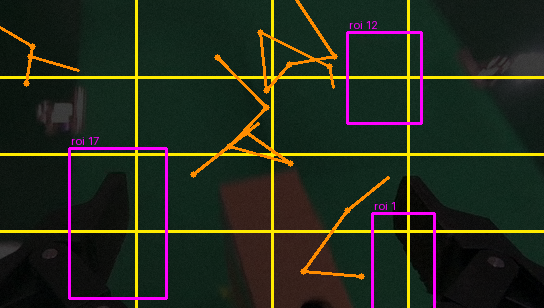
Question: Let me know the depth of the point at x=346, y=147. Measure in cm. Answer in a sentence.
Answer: The point at x=346, y=147 sits 60.1 cm from the camera.

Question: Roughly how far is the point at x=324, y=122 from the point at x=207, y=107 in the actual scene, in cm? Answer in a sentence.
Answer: Going straight from the point at x=324, y=122 to the point at x=207, y=107 covers 17.8 cm.

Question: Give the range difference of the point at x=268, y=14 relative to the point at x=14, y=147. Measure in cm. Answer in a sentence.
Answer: The extra depth of the point at x=268, y=14 over the point at x=14, y=147 is 11.8 cm.

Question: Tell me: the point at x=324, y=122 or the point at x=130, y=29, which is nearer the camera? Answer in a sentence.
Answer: Between the point at x=130, y=29 and the point at x=324, y=122, the nearer to the camera turns out to be the point at x=324, y=122.

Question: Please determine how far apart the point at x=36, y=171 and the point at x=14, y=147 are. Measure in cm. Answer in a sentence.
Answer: A straight line from the point at x=36, y=171 to the point at x=14, y=147 would be 6.9 cm long.

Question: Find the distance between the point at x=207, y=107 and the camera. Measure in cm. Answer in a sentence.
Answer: In this image, the depth of the point at x=207, y=107 is roughly 64.5 cm.

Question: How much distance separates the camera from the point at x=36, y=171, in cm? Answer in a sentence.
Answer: The distance between the lens and the point at x=36, y=171 is 61.3 cm.

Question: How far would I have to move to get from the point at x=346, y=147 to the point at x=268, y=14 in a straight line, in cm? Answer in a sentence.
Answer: The direct distance between the point at x=346, y=147 and the point at x=268, y=14 works out to 30.6 cm.

